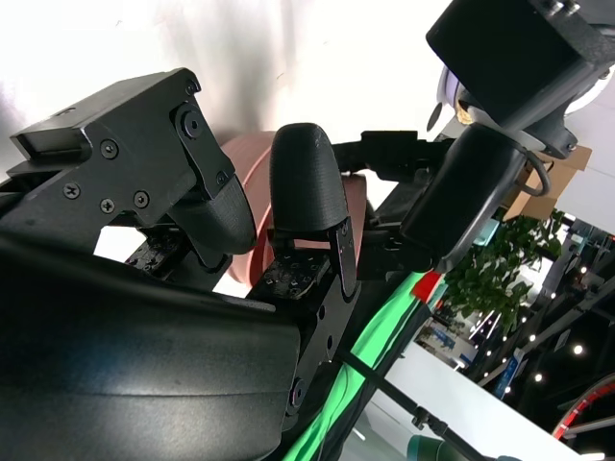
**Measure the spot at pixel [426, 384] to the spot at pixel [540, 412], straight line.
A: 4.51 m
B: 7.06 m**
A

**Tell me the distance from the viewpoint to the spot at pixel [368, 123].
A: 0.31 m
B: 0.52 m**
B

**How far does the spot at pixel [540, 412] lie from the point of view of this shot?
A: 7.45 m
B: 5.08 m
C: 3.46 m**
B

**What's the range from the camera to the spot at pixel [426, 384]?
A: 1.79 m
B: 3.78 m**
A

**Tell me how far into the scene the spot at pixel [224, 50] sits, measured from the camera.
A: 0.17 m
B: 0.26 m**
B

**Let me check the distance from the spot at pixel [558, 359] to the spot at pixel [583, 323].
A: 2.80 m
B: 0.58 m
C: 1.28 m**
B

